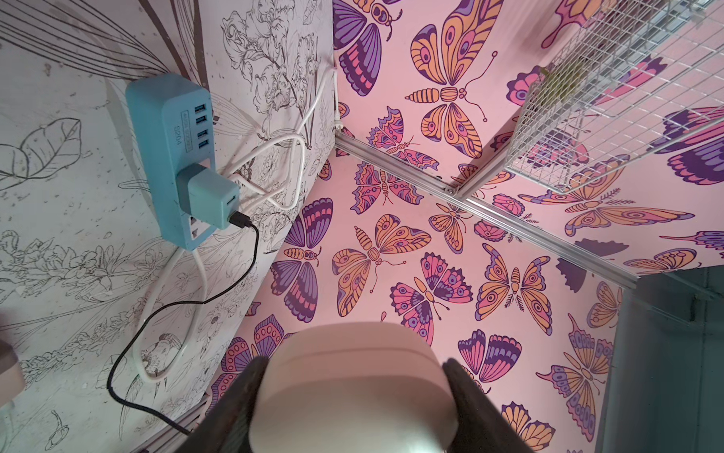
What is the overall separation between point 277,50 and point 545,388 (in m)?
0.938

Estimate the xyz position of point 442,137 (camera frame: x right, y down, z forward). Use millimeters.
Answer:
(191, -201, 644)

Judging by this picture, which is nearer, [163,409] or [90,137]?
[90,137]

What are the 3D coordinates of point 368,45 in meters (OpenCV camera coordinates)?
(0.011, -0.323, 0.505)

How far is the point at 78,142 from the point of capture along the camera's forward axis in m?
0.171

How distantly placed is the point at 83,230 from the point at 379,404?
9.99 inches

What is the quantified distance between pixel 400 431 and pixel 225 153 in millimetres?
334

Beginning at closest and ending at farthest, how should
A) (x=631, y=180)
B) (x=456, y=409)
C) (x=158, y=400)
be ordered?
(x=456, y=409)
(x=158, y=400)
(x=631, y=180)

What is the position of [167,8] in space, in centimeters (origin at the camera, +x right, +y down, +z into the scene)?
(-14.2, -14.8, 18.8)

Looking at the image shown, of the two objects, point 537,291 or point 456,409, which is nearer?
point 456,409

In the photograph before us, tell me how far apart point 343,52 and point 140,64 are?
438 millimetres

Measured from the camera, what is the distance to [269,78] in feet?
1.128

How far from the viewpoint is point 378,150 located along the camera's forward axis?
804 millimetres

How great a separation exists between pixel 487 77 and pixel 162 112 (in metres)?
0.491

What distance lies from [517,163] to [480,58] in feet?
0.880

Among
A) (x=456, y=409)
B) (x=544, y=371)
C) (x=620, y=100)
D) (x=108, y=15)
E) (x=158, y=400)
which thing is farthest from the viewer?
(x=544, y=371)

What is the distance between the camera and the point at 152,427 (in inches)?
17.45

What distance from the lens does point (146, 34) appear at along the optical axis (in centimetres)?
18.2

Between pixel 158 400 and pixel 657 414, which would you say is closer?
pixel 158 400

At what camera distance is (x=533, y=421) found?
2.321 feet

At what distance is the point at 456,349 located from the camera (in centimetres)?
72.8

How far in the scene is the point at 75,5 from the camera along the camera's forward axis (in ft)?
0.464

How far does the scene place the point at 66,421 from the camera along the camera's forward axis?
0.859 ft
